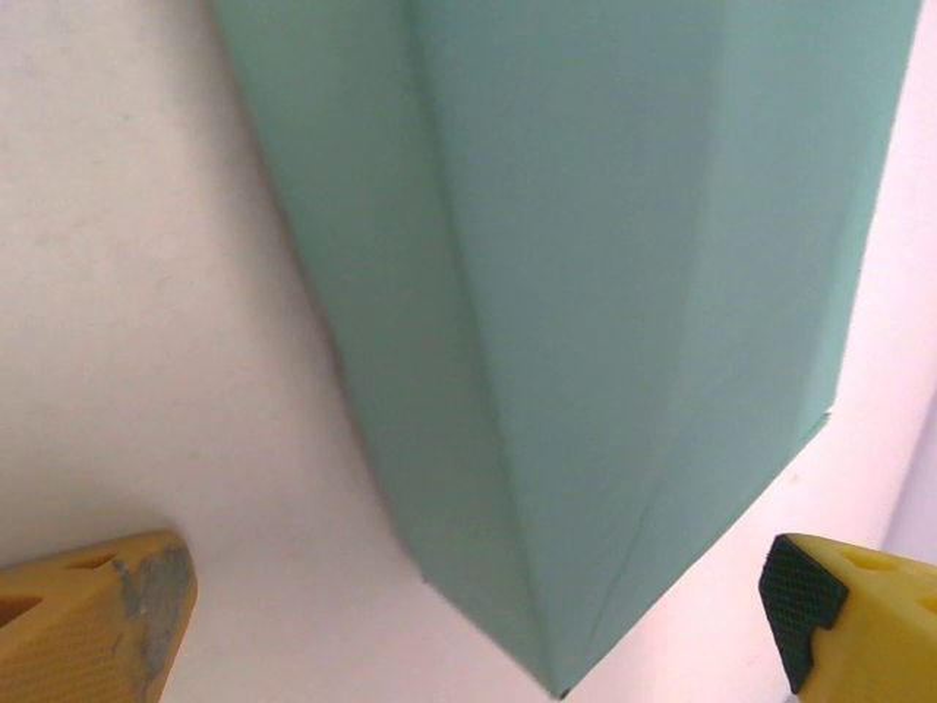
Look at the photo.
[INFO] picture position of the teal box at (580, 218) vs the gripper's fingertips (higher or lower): Higher.
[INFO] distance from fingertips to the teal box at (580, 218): 2 in.
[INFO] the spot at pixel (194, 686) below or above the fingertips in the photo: Below.
